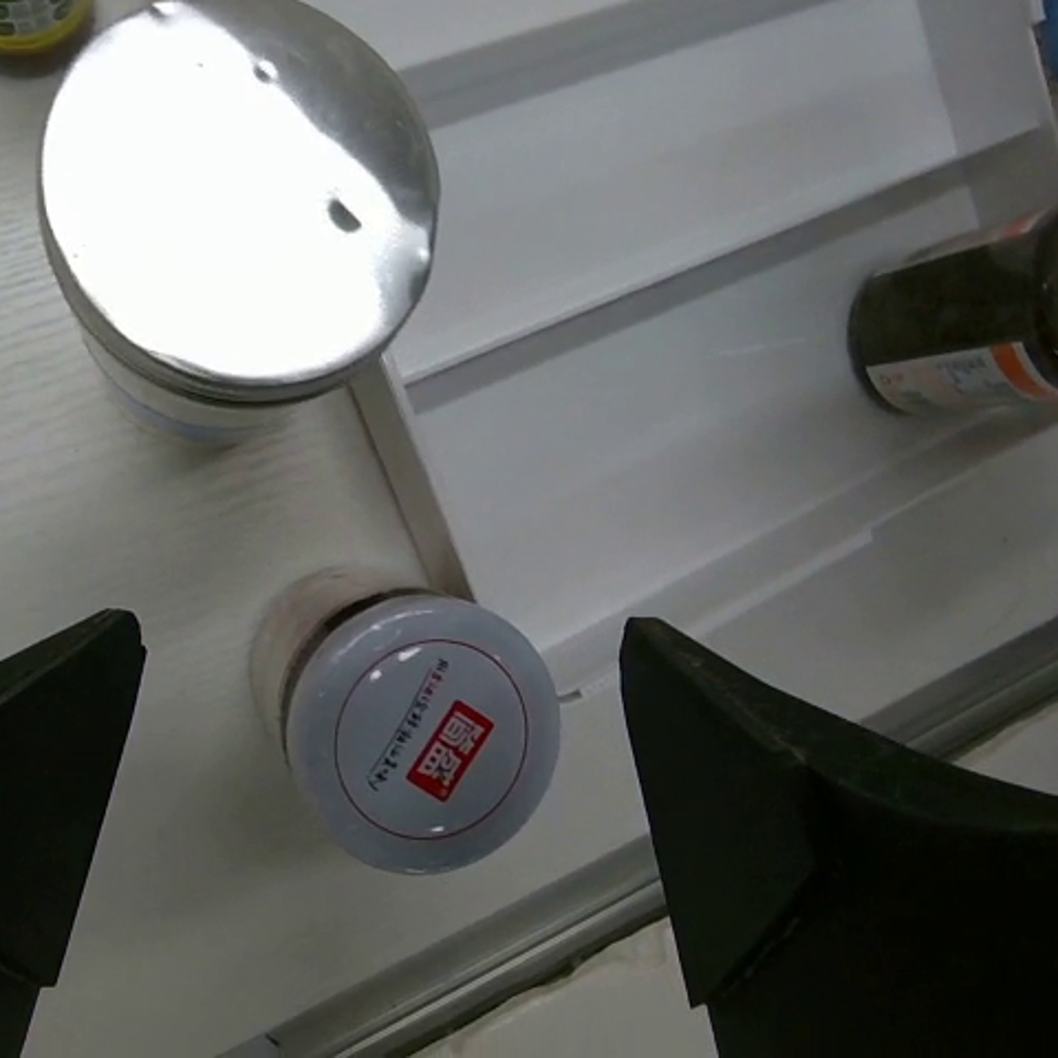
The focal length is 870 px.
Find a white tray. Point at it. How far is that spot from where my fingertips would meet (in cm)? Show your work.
Where the fingertips would meet: at (375, 634), depth ≈ 14.9 cm
White tray: at (616, 413), depth ≈ 29.5 cm
Forward = object depth - fingertip depth = 29.5 - 14.9 = 14.6 cm
Right of the fingertips ≈ 7.7 cm
Down from the fingertips ≈ -5.9 cm
Total distance = √(forward² + right² + down²) = √(14.6² + 7.7² + (-5.9)²) = 17.5 cm
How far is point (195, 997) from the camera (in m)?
0.268
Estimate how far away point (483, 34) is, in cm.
27.5
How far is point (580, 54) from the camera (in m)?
0.285
